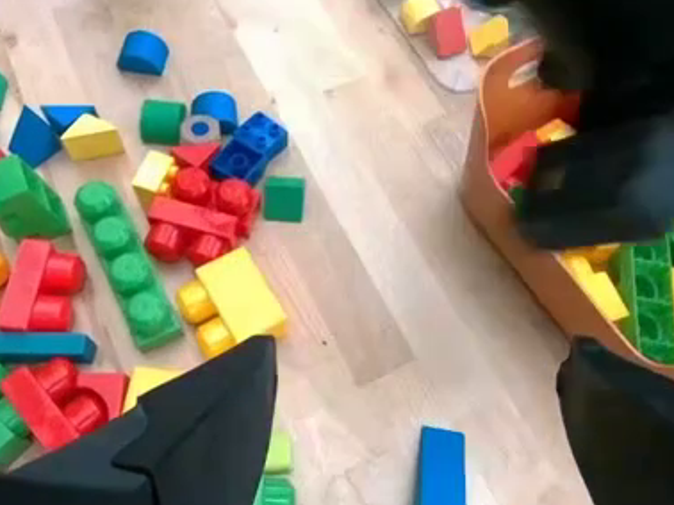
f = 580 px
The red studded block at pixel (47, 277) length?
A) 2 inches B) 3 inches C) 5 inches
A
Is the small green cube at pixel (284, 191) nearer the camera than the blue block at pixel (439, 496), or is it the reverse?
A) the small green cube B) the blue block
B
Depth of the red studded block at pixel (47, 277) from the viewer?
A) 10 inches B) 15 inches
B
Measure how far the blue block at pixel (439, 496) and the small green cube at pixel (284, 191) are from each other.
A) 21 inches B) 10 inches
B
